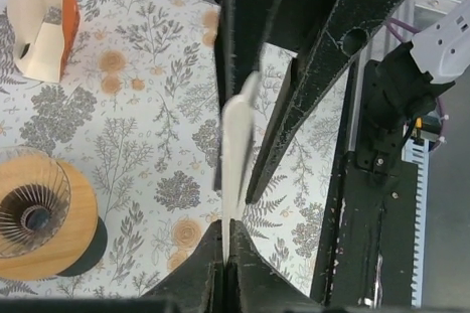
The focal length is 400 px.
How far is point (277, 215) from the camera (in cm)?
55.2
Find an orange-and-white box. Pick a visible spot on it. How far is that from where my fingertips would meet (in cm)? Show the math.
Where the fingertips would meet: pixel (226, 231), depth ≈ 14.9 cm
Orange-and-white box: pixel (42, 9), depth ≈ 60.0 cm
Forward = object depth - fingertip depth = 60.0 - 14.9 = 45.1 cm
Right of the fingertips ≈ -28.8 cm
Down from the fingertips ≈ -28.0 cm
Straight-line distance = √(forward² + right² + down²) = √(45.1² + (-28.8)² + (-28.0)²) = 60.4 cm
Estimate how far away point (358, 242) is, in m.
0.551
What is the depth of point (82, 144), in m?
0.549
